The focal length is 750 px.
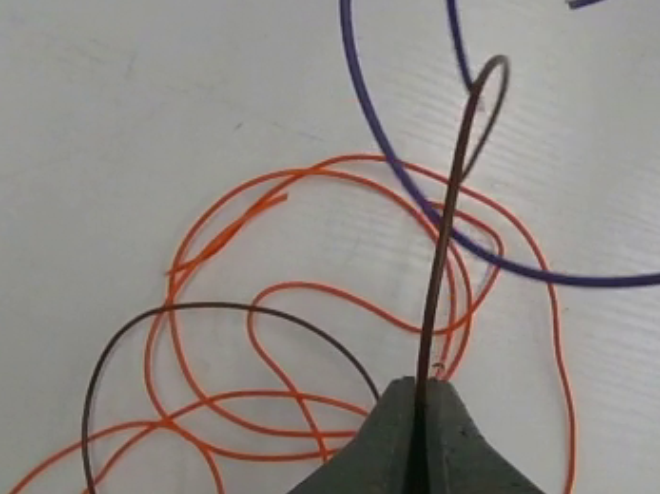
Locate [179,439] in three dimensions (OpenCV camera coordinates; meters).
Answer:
(-0.052, 0.068, 0.266)

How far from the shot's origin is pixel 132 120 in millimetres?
277

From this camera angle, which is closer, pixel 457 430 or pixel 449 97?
pixel 457 430

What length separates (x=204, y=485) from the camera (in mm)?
263

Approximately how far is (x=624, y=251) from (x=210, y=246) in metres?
0.148

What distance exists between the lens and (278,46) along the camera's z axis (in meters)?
0.275

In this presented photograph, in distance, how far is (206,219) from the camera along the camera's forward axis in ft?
0.891

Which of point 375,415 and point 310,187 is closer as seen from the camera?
point 375,415

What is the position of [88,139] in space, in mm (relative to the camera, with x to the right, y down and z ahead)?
(-83, -37, 278)

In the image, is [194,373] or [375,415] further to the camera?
[194,373]

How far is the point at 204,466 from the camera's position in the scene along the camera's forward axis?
264 millimetres

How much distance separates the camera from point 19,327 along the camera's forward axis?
0.900ft

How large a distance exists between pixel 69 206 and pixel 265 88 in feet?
0.263

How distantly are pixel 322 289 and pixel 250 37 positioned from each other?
0.305 feet

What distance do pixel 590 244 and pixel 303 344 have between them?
0.109 m

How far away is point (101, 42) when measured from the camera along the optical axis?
28.0cm

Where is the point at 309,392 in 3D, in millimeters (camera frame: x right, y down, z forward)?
(-7, 51, 263)

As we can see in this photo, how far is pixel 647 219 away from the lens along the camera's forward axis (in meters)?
0.258

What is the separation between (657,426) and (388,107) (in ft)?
0.491

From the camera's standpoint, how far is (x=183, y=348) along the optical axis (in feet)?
0.881

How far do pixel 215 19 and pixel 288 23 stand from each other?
0.083 feet
